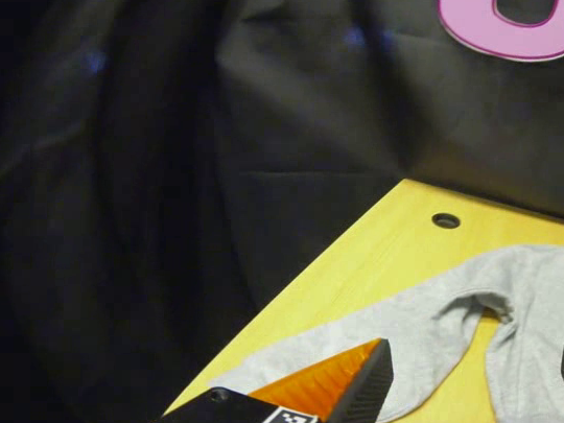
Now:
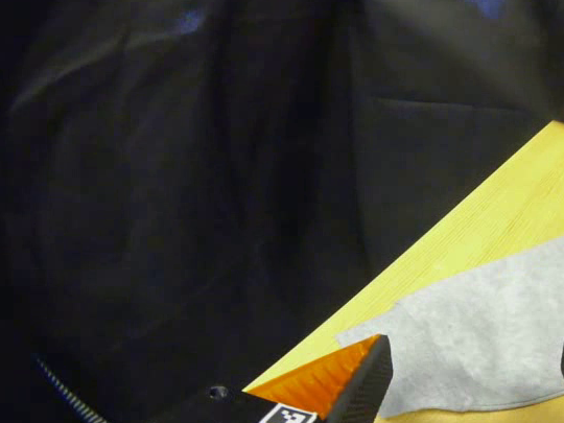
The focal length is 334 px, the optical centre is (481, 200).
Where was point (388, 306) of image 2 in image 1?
[236, 364]
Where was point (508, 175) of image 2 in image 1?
[340, 245]
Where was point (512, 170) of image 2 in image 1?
[345, 239]
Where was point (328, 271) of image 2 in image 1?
[224, 329]
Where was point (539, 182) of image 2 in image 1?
[368, 249]
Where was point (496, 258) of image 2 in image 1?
[317, 325]
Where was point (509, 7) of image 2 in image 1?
[351, 75]
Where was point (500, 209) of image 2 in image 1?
[327, 280]
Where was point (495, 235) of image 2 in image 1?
[319, 304]
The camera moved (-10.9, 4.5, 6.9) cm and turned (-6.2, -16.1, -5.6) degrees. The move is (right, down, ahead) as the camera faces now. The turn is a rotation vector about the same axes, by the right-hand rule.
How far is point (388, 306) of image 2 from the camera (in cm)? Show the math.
Same point in image 1: (236, 364)
Lens distortion: too large to triangulate
Depth ≈ 22.9 cm
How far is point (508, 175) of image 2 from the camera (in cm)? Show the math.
Same point in image 1: (340, 245)
Lens distortion: too large to triangulate
Depth ≈ 42.4 cm
